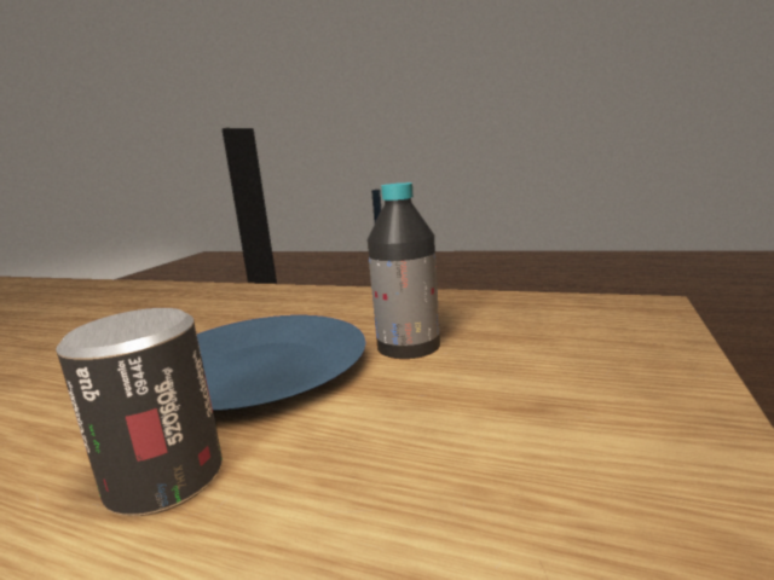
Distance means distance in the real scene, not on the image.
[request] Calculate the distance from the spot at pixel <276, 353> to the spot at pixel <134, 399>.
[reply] 24.2 cm
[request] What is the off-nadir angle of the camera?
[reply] 74 degrees
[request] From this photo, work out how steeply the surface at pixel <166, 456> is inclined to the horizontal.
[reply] 90 degrees
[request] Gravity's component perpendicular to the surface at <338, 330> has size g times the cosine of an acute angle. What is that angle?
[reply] 23 degrees
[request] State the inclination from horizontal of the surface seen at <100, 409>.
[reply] 90 degrees
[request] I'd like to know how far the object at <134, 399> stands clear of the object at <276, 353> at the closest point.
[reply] 1.8 cm
